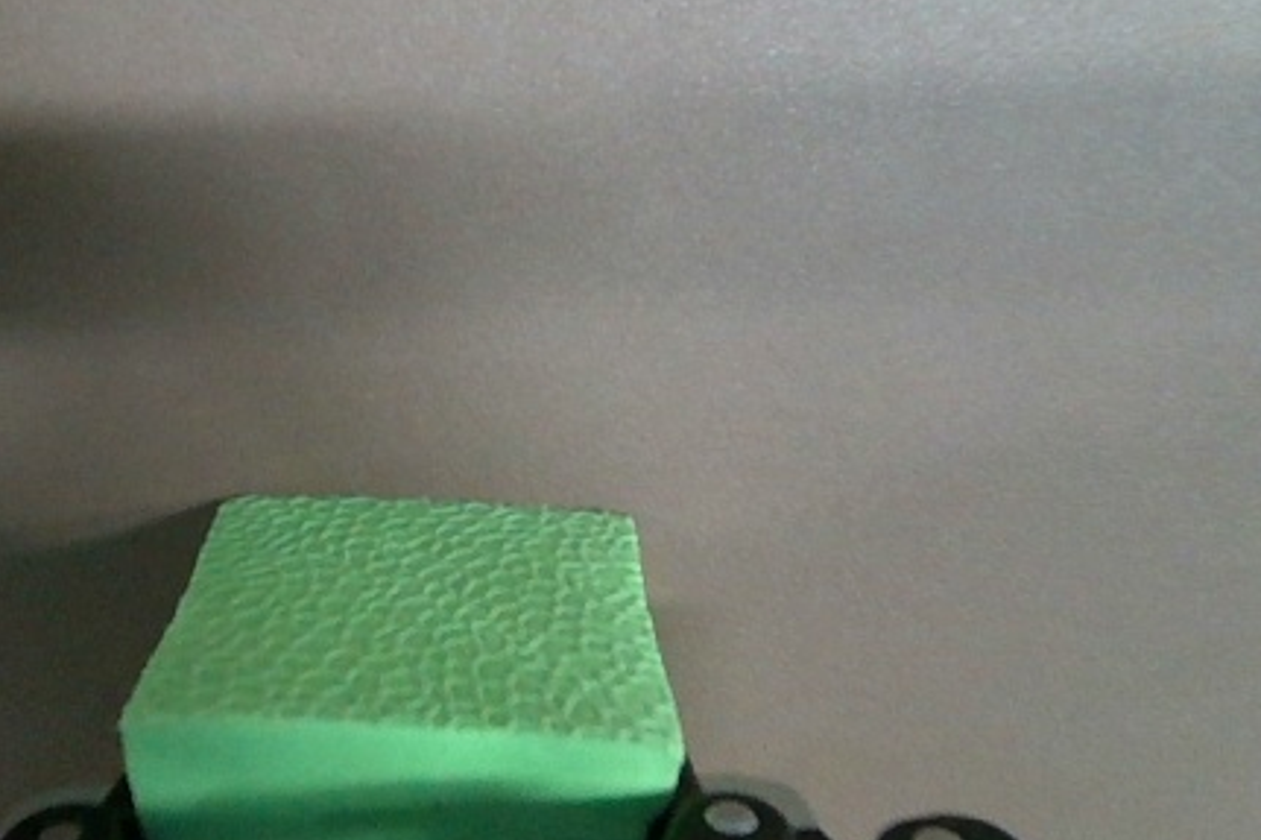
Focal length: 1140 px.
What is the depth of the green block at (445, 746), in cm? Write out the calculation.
Real size ≈ 5.5 cm
Edges: (127, 746), (683, 746)
Apparent size = 683 - 127 = 556 px
Depth = focal length * real size / apparent size = 1140 * 5.5 / 556 = 11.3 cm
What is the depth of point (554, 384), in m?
0.163
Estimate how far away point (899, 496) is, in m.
0.170
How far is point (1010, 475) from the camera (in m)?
0.169
